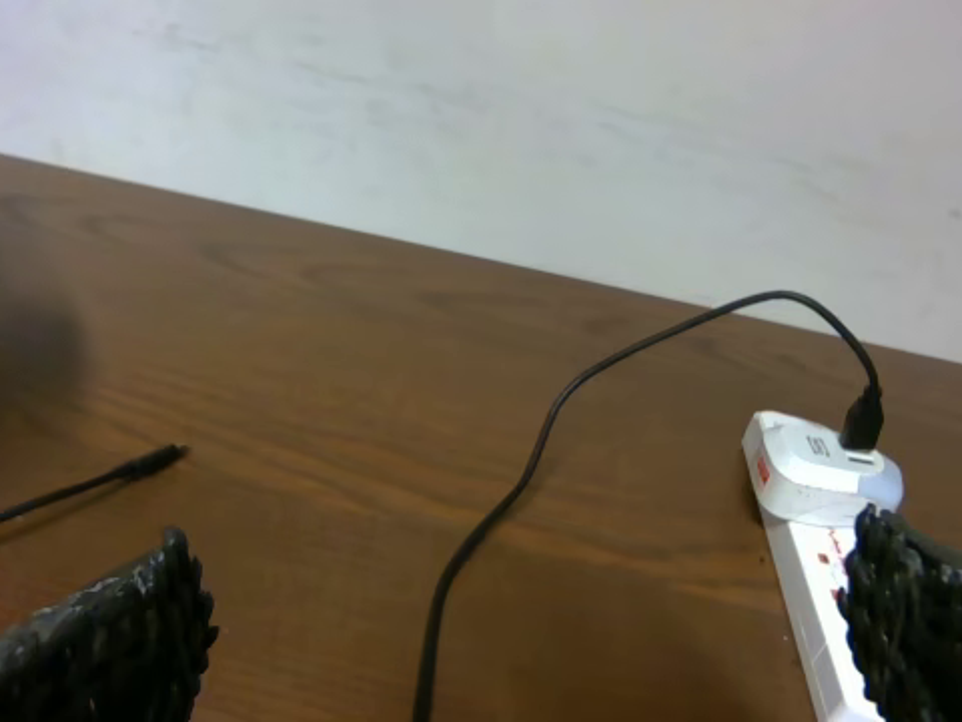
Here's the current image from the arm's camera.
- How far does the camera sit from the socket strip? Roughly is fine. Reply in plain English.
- From the viewpoint of this photo, the socket strip is 33 centimetres away.
